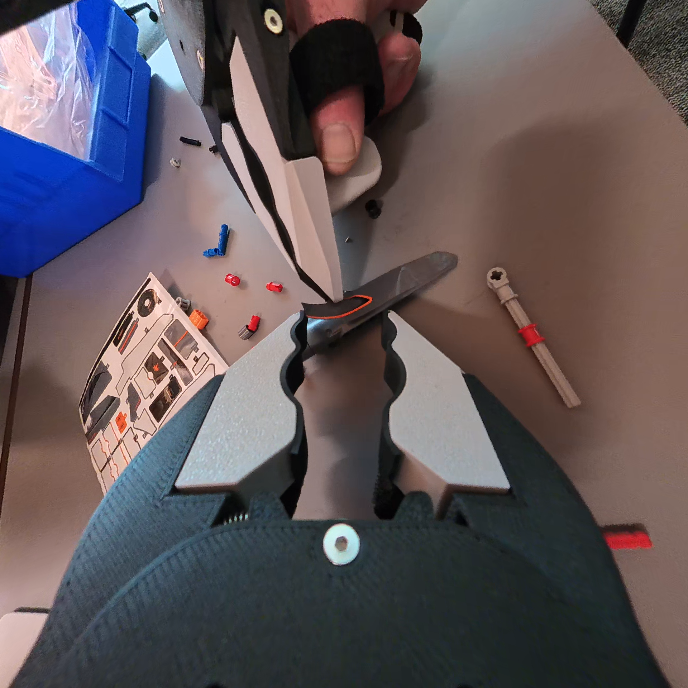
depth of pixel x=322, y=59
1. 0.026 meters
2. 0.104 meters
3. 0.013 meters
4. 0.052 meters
2
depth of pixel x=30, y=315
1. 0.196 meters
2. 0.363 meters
2
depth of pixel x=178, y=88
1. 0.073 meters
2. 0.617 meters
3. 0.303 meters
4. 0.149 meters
3
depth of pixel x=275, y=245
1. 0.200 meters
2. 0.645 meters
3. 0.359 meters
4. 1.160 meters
1
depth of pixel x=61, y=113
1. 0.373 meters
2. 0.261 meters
2
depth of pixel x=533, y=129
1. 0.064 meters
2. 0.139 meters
2
